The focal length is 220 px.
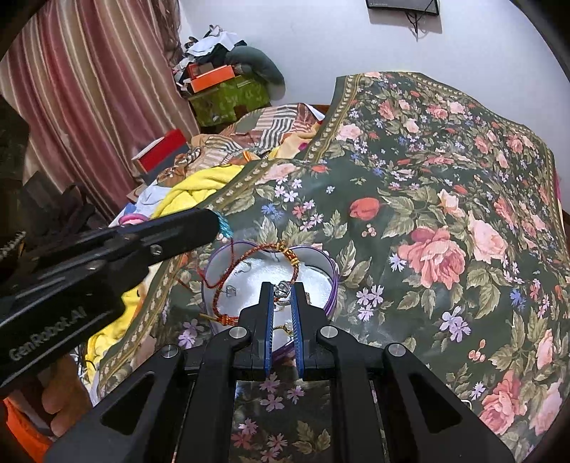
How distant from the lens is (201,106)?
1308 millimetres

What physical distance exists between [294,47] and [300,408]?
1650mm

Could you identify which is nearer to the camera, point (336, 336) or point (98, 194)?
point (336, 336)

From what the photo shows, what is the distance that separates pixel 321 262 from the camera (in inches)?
6.08

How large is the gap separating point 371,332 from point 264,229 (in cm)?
13.8

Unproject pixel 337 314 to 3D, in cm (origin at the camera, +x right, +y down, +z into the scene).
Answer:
(4.6, 6.0, 15.7)

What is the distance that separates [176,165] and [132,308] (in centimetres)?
56.4

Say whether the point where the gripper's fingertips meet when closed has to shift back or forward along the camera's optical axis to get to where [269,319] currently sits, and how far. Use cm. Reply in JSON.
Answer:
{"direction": "back", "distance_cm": 4.2}

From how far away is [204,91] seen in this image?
45.92 inches

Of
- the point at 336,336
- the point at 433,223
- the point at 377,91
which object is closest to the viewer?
the point at 336,336

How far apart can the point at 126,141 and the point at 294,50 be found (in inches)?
51.97

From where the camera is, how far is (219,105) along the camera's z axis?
1.239 metres

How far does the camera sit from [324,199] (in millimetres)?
223

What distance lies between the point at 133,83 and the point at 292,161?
5.348 ft

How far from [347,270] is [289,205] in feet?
0.320

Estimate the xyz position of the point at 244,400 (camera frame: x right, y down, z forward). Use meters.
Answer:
(-0.023, 0.117, 0.123)

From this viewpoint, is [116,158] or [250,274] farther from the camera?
[116,158]

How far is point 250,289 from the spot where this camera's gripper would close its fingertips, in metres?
0.037

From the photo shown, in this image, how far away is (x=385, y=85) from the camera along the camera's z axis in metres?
0.420

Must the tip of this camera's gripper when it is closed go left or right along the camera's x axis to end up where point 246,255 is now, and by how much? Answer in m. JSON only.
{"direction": "left", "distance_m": 0.027}

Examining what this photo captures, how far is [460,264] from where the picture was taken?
0.129m

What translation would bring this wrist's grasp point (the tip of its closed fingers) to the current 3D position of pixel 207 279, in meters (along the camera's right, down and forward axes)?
(-0.056, -0.002, 0.036)

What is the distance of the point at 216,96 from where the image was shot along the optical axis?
117.8cm

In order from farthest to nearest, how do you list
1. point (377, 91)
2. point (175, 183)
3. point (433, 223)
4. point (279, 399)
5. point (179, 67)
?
point (179, 67)
point (175, 183)
point (377, 91)
point (433, 223)
point (279, 399)

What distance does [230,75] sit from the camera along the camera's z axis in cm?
108.2

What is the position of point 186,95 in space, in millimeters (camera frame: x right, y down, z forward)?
(-654, -1005, 1250)
